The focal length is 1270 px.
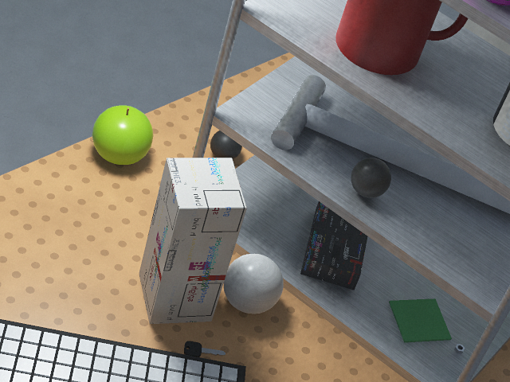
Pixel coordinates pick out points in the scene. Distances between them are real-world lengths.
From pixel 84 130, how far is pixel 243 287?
136.1 cm

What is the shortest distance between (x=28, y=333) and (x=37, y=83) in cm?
149.5

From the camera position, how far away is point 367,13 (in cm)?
122.7

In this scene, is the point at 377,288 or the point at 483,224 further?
the point at 377,288

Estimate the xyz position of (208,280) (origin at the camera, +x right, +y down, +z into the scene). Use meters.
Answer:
(-0.049, 0.095, 1.343)

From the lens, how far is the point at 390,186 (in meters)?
1.375

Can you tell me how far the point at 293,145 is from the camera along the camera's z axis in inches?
53.86

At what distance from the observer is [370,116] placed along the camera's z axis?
1451 millimetres

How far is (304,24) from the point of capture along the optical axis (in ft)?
4.250

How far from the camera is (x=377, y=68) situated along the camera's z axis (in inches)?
49.63

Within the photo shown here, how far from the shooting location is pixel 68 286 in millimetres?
1388

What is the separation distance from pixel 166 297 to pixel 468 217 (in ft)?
1.101

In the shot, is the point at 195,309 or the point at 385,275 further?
the point at 385,275

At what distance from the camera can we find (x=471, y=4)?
44.04 inches

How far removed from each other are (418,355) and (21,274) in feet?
1.467

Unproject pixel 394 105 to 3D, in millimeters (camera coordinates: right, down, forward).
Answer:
(136, -83, 1235)

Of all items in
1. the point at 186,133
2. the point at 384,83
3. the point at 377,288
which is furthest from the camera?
the point at 186,133
